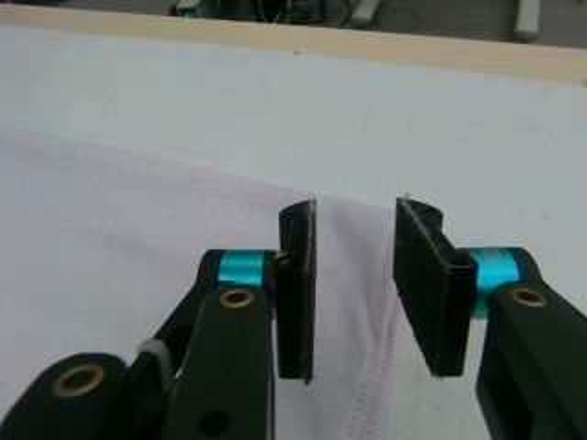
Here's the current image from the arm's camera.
how far is the spot at (402,404) from the spot at (155,376) in real life

4.3 inches.

how far is the spot at (226,50) from the spot at (15,382) in real life

10.0 inches.

how far is the spot at (292,116) from the spot at (387,224) in real life

4.0 inches.

Check: the spot at (292,116) nearer than 19 inches to camera? Write 1 for yes and 0 for no.

1

Is the spot at (155,376) nearer the camera than the spot at (15,382) is? Write 1 for yes and 0 for no.

1

